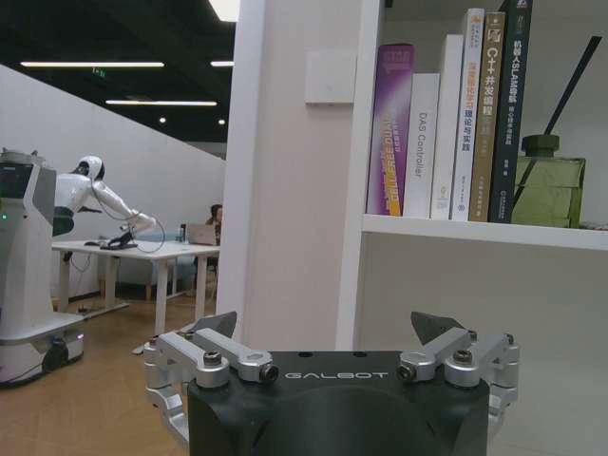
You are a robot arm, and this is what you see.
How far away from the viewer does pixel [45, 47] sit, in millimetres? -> That's 5890 millimetres.
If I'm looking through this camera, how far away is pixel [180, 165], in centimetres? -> Somewhere near 536.8 centimetres.
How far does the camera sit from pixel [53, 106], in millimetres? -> Roughly 3568 millimetres.
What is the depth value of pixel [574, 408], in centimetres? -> I'd say 56.1 centimetres.
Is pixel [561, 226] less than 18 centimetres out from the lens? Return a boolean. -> False
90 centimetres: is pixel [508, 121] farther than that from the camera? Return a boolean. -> False
